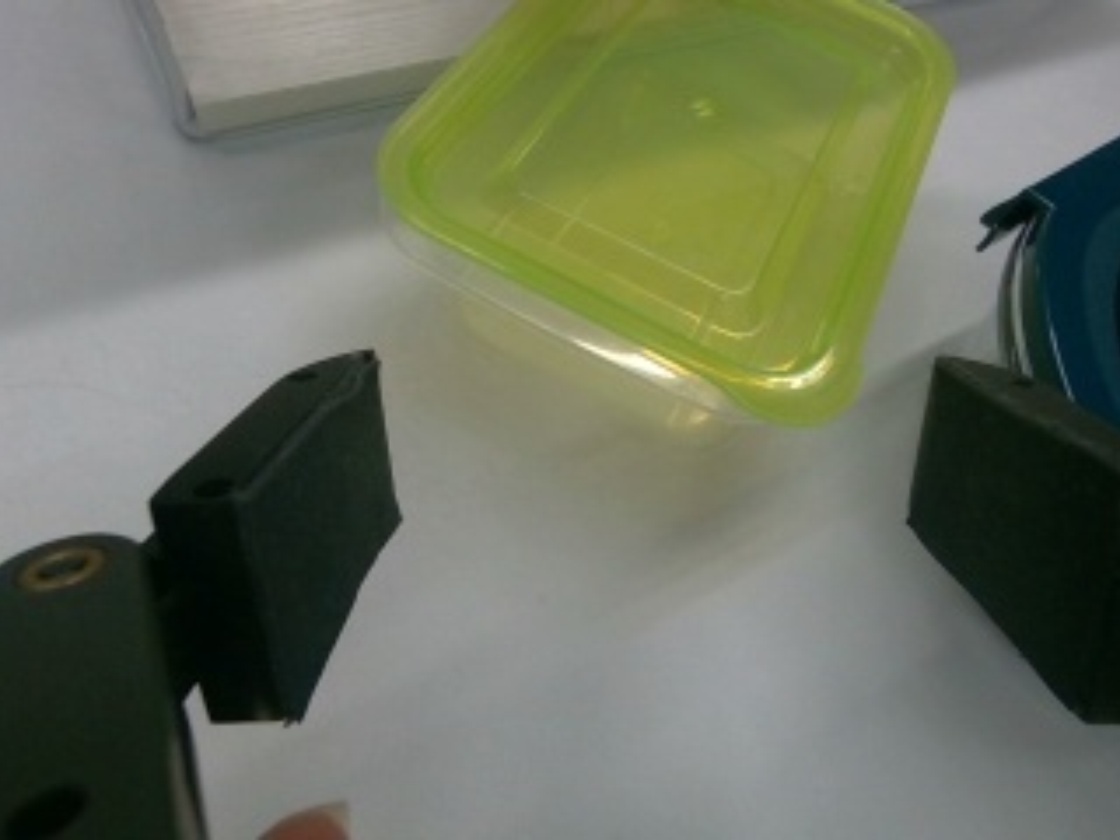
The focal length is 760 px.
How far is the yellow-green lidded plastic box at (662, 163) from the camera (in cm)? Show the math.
Physical span ~ 11.2 cm
Edge pixels: (432, 91), (897, 237)
Apparent span = sqrt((897 - 432)**2 + (237 - 91)**2) = 487 px
Distance = focal length * physical span / apparent span = 760 * 11.2 / 487 = 17.5 cm
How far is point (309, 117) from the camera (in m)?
0.22
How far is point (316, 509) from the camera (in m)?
0.09
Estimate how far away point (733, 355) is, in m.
0.15
